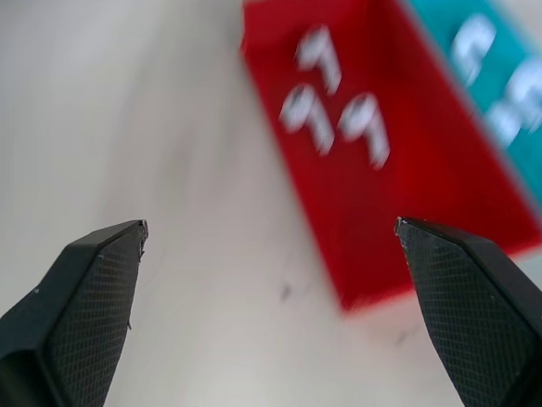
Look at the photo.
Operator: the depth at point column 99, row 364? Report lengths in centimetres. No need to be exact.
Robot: Close to 7 cm.
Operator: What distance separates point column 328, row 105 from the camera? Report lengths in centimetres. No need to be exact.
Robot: It's roughly 26 cm from the lens.
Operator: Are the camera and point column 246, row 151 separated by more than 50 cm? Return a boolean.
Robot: False
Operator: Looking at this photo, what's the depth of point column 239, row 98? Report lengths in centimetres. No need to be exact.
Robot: 26 cm.
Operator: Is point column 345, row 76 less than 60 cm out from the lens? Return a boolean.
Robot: True
